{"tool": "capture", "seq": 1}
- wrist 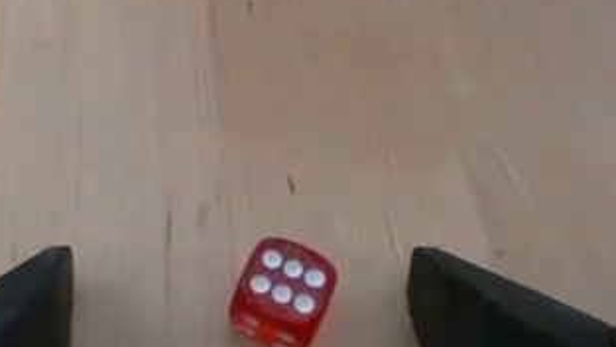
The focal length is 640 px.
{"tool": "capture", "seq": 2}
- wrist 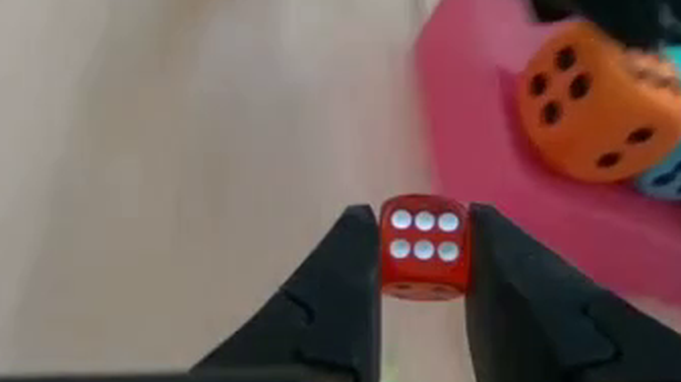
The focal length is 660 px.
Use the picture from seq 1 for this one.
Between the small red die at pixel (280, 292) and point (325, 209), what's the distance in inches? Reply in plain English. The estimated distance from point (325, 209) to the small red die at pixel (280, 292) is 1.0 inches.
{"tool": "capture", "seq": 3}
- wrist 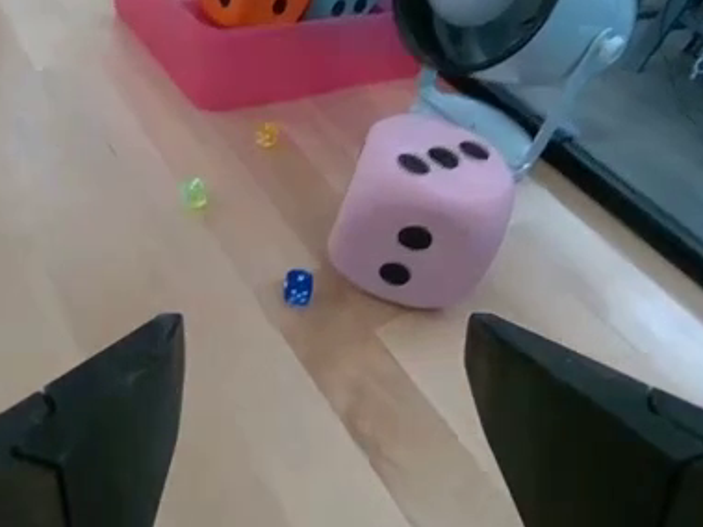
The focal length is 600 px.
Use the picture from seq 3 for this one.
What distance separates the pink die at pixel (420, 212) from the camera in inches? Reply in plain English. Seen from the camera, the pink die at pixel (420, 212) lies at a depth of 11.6 inches.
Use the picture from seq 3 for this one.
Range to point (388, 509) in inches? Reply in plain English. In camera coordinates, point (388, 509) has a depth of 10.3 inches.
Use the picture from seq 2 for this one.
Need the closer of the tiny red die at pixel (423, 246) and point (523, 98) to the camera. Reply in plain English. Of point (523, 98) and the tiny red die at pixel (423, 246), the one nearer the lens is the tiny red die at pixel (423, 246).
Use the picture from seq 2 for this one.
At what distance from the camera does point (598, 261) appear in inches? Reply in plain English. The distance from the camera to point (598, 261) is 14.0 inches.
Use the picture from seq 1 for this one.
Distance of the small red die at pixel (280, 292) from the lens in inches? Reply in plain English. The camera sees the small red die at pixel (280, 292) at a depth of 3.8 inches.
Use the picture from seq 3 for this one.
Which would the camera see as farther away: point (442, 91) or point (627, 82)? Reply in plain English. When point (442, 91) and point (627, 82) are compared by camera distance, the farther is point (627, 82).
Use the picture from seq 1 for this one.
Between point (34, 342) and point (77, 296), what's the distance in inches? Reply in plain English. The distance from point (34, 342) to point (77, 296) is 0.9 inches.
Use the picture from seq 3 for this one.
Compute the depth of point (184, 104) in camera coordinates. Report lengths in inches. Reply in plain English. Point (184, 104) appears at a camera distance of 16.5 inches.
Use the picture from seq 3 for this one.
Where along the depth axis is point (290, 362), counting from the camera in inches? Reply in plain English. The image puts point (290, 362) at a depth of 11.7 inches.
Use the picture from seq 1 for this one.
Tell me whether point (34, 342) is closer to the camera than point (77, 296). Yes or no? Yes
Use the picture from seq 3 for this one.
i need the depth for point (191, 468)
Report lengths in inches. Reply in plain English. The depth of point (191, 468) is 9.7 inches.
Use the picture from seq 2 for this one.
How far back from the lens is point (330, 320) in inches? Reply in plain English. Looking through the camera, point (330, 320) is about 2.7 inches away.
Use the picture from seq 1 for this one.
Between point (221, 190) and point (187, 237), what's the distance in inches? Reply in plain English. The straight-line distance between point (221, 190) and point (187, 237) is 0.4 inches.
